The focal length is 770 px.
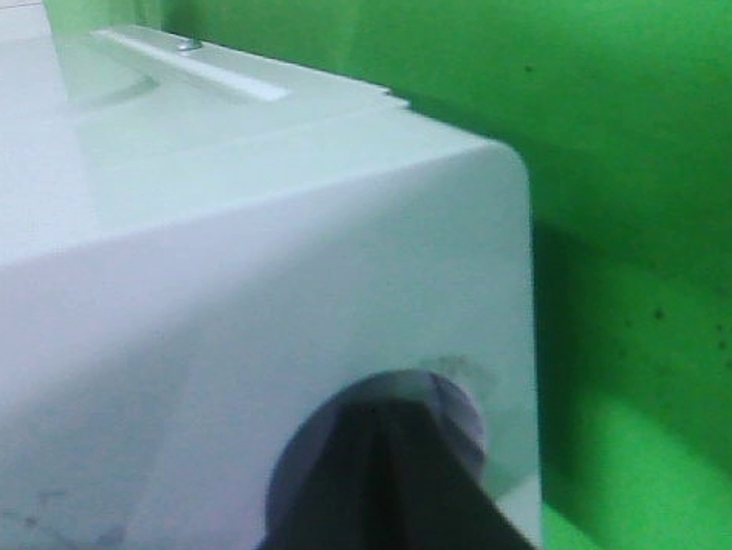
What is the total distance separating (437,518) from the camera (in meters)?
0.09

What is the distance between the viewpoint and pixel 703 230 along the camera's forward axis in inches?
3.85

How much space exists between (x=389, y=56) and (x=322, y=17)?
0.04 m

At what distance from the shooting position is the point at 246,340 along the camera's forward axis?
10.0 centimetres

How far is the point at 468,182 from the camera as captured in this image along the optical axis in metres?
0.11

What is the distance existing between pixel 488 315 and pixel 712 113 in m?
0.04

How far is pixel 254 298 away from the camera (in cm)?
9.9

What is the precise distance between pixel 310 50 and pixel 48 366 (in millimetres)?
127

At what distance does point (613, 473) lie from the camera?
12.7cm

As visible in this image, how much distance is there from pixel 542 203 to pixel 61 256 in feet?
0.24

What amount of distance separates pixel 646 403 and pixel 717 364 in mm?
16

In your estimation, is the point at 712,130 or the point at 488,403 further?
the point at 488,403

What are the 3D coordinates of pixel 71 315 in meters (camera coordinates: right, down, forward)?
(-0.034, 0.005, 0.090)

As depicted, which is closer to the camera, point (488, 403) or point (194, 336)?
point (194, 336)

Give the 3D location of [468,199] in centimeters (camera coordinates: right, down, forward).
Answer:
(1.4, -1.1, 10.8)

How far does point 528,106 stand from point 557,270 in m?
0.03

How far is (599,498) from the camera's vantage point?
13.2 cm

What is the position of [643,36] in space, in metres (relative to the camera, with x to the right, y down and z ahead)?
(0.035, -0.030, 0.098)

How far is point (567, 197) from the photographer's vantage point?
0.393ft

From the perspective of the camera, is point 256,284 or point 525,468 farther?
point 525,468

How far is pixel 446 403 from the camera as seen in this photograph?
0.12 meters
